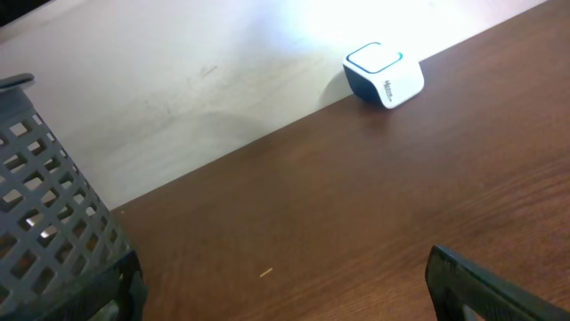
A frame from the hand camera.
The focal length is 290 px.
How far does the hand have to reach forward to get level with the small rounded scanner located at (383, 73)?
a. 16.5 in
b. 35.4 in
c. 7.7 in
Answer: a
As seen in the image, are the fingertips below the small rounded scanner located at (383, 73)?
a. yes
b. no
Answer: a
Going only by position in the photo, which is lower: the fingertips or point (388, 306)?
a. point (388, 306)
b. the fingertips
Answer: a
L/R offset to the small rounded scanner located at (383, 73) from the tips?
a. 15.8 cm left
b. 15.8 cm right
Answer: b
